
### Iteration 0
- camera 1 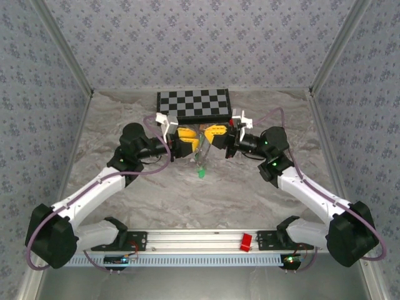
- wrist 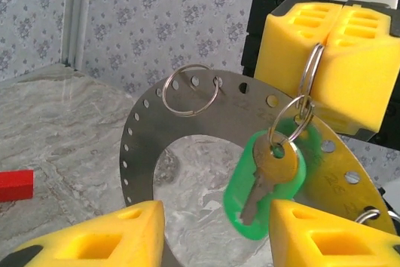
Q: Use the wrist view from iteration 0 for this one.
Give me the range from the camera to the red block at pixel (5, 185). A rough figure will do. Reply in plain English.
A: About 0.39 meters from the camera.

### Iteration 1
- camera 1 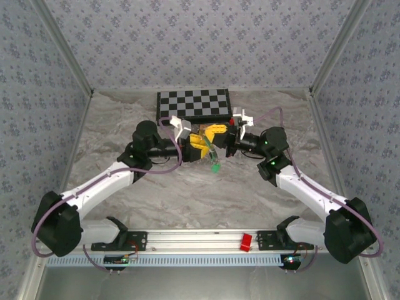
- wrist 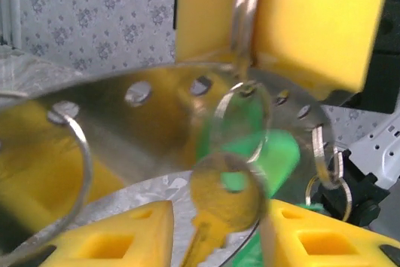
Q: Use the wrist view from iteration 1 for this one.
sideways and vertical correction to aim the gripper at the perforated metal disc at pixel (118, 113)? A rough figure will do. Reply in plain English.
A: About 0.02 meters left and 0.04 meters up.
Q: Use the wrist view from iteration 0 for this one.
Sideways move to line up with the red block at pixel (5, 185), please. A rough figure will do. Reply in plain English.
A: Roughly 0.28 meters left.
